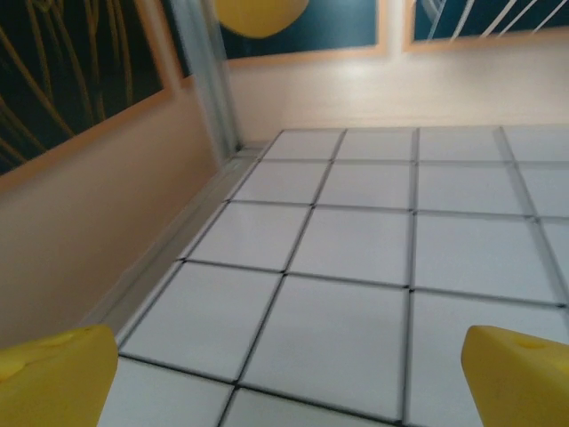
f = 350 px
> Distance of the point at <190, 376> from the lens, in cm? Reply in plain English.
Measured from the camera, the point at <190, 376> is 22.9 centimeters away.
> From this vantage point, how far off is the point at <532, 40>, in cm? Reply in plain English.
From the viewpoint of this photo, the point at <532, 40> is 39.2 centimeters away.
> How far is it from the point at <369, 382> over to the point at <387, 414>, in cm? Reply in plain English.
Going straight from the point at <369, 382> to the point at <387, 414> covers 2.0 centimeters.
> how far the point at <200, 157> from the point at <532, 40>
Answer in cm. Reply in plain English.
The real-world distance between the point at <200, 157> and the point at <532, 40> is approximately 43.9 centimeters.
